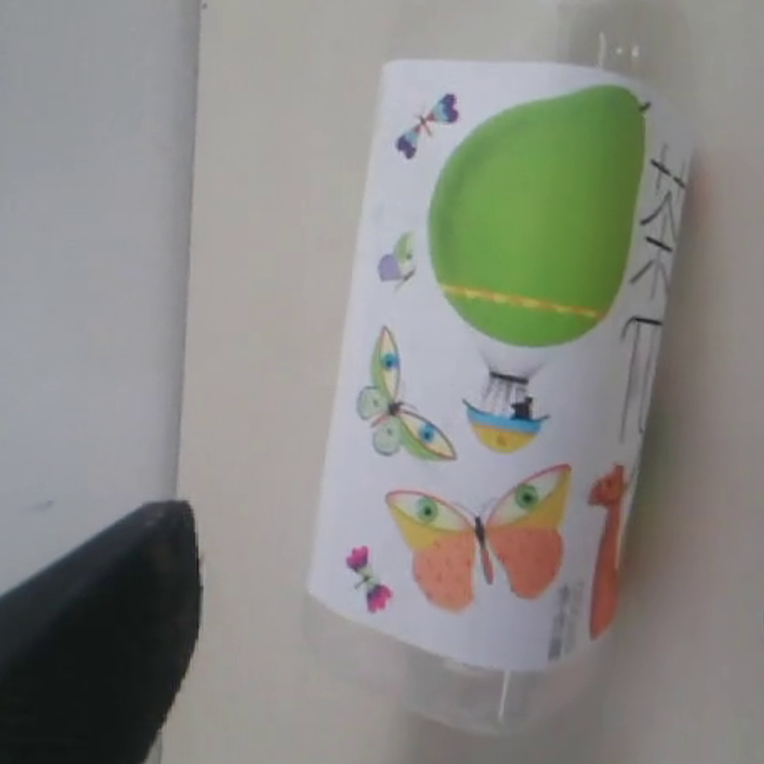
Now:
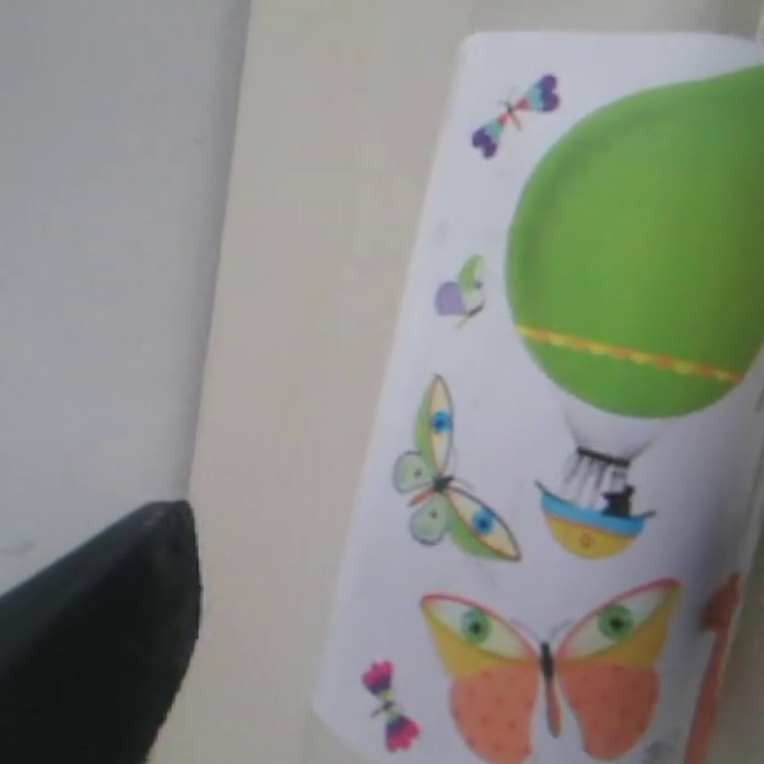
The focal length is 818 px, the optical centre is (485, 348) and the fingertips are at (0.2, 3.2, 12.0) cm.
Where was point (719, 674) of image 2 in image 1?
[616, 546]
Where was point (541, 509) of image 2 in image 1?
[468, 420]
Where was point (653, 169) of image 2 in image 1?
[528, 164]
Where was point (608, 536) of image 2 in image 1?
[517, 435]
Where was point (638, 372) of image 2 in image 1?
[529, 314]
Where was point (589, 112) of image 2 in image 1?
[481, 122]
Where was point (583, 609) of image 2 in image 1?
[503, 489]
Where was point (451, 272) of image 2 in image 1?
[388, 247]
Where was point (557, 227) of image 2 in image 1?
[464, 209]
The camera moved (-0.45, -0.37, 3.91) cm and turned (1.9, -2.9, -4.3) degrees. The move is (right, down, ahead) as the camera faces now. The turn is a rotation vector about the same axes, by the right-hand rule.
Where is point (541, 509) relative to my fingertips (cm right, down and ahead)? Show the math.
Same point in image 1: (468, 420)
Lens distortion: small
Corrected for the turn = (468, 420) rotated by (-1.9, 2.9, 4.3) degrees = (503, 447)
Shift in y = 447 - 509 = -62 px
Pixels from centre = 447 - 348 = 99 px
Depth = (focal length · move down - pixels from centre · move ahead) / shift = (818 · (-0.37) - 99 · 3.91) / (-62) = (-302.66 - 387.09) / (-62) = -689.75 / (-62) = 11.1 cm
Right of the camera = (x - centre x) · depth / focal length = (541 - 485) · 11.1 / 818 = 0.8 cm
Down from the camera = (y - centre y) · depth / focal length = (509 - 348) · 11.1 / 818 = 2.2 cm
From the fingertips = (right, down, depth) - fingertips = (0.8, 2.2, 11.1) - (0.2, 3.2, 12.0) = (0.6, -1.0, -0.9) cm
If I closed now, would that point be between the fingertips? maybe
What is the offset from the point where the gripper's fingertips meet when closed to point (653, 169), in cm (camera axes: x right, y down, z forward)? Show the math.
Same point in image 1: (528, 164)
Lens distortion: small
Corrected for the turn = (528, 164) rotated by (-1.9, 2.9, 4.3) degrees = (582, 197)
Shift in x = 582 - 653 = -71 px
Pixels from centre = 582 - 485 = 97 px
Depth = (focal length · move right - pixels from centre · move ahead) / shift = (818 · (-0.45) - 97 · 3.91) / (-71) = (-368.1 - 379.27) / (-71) = -747.37 / (-71) = 10.5 cm
Right of the camera = (x - centre x) · depth / focal length = (653 - 485) · 10.5 / 818 = 2.2 cm
Down from the camera = (y - centre y) · depth / focal length = (169 - 348) · 10.5 / 818 = -2.3 cm
From the fingertips = (right, down, depth) - fingertips = (2.2, -2.3, 10.5) - (0.2, 3.2, 12.0) = (2.0, -5.5, -1.5) cm
If I closed now, would that point be between the fingertips? no
